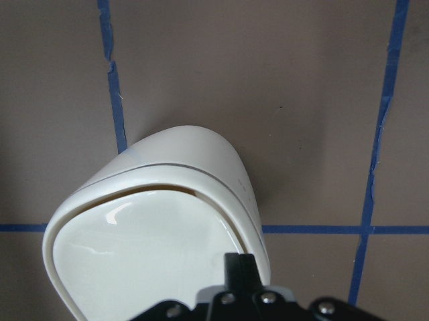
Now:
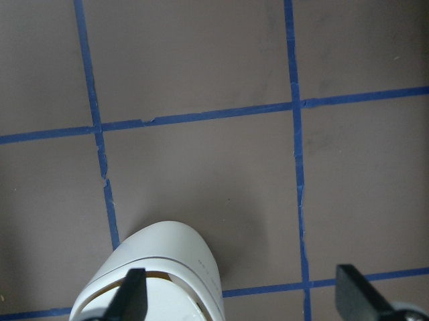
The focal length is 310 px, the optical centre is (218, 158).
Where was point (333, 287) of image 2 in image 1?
[399, 236]
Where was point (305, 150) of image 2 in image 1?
[405, 41]
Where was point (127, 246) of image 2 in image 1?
[135, 150]
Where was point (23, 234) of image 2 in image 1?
[6, 128]
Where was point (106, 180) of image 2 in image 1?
[111, 62]
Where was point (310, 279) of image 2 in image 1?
[372, 224]
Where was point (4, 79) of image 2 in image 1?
out of view
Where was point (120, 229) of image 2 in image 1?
[129, 132]
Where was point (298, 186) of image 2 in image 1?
[383, 97]
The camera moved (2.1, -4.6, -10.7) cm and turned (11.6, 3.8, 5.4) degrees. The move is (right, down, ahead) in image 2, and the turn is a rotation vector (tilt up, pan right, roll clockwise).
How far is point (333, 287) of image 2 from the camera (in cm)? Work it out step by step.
In image 1: (399, 236)
Lens distortion: small
Without the rotation = (399, 236) rotated by (-11.6, -3.8, -5.4) degrees = (393, 285)
Shift in x = 393 - 333 = 60 px
Pixels from centre = 393 - 218 = 175 px
Depth = (focal length * move right - pixels from centre * move ahead) / shift = (310 * 2.1 - 175 * (-10.7)) / 60 = (651 - (-1872.5)) / 60 = 2523.5 / 60 = 42.1 cm
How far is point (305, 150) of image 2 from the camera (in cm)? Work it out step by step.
In image 1: (405, 41)
Lens distortion: small
Without the rotation = (405, 41) rotated by (-11.6, -3.8, -5.4) degrees = (361, 97)
Shift in x = 361 - 305 = 56 px
Pixels from centre = 361 - 218 = 143 px
Depth = (focal length * move right - pixels from centre * move ahead) / shift = (310 * 2.1 - 143 * (-10.7)) / 56 = (651 - (-1530.1)) / 56 = 2181.1 / 56 = 38.9 cm
